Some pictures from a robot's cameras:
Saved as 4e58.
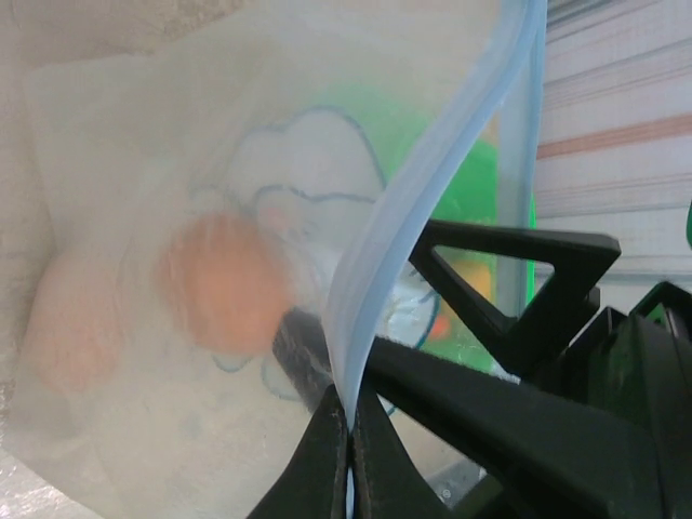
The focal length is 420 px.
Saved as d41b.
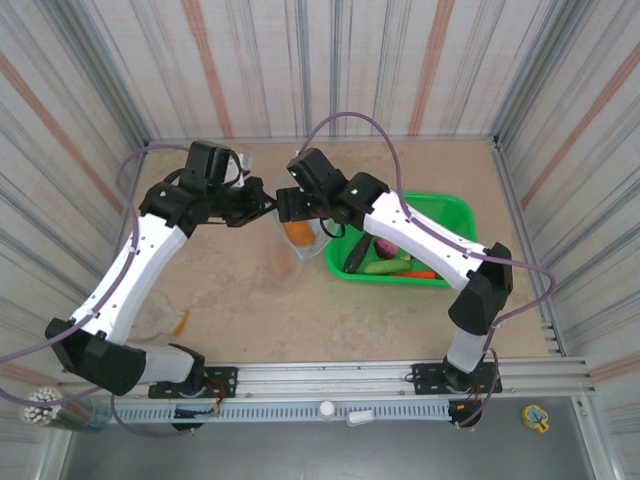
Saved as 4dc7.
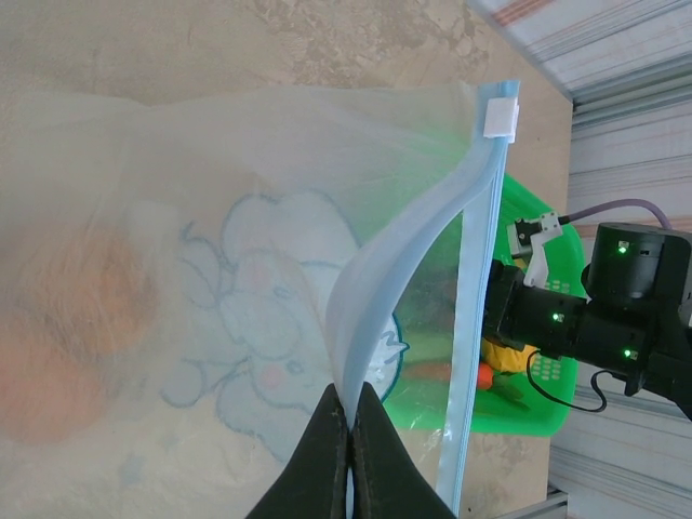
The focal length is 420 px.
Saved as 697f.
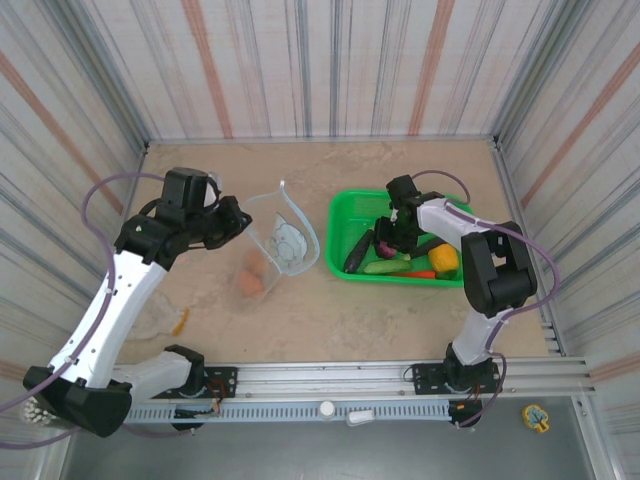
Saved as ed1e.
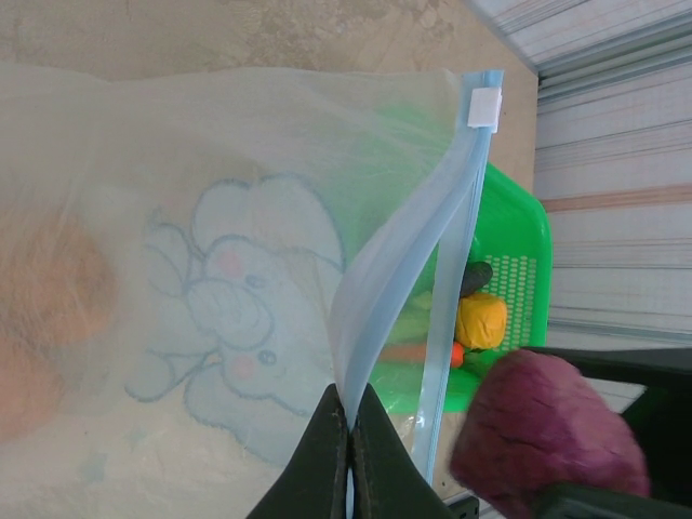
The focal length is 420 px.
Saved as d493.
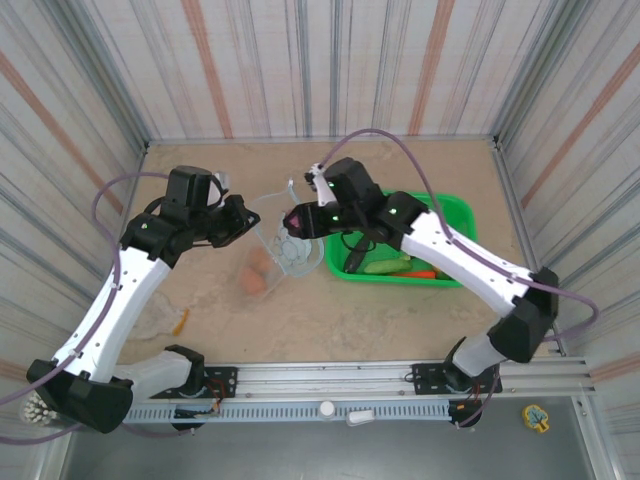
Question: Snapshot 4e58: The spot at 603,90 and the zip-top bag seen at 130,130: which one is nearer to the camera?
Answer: the zip-top bag seen at 130,130

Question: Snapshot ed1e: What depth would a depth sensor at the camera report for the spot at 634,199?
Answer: 70.7 centimetres

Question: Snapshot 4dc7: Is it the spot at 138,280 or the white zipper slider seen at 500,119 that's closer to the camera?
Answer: the white zipper slider seen at 500,119

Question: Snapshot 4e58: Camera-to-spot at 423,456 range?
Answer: 54.7 centimetres

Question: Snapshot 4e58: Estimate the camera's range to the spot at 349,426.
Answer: 7.8 centimetres

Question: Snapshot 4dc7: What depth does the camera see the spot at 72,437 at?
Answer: 28.3 centimetres

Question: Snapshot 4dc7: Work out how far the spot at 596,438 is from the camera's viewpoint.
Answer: 71.9 centimetres

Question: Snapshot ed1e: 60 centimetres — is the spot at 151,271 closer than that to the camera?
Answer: yes

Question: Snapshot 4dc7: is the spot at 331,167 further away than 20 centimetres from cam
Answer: yes

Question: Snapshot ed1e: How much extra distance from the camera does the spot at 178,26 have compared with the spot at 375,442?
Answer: 26.1 centimetres

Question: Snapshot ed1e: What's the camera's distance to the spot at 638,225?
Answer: 69.7 centimetres

